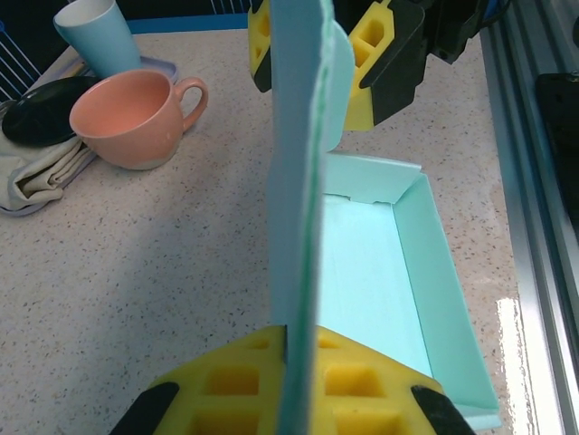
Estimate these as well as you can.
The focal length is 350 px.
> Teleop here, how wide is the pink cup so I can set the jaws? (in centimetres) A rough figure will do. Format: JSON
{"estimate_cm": 12}
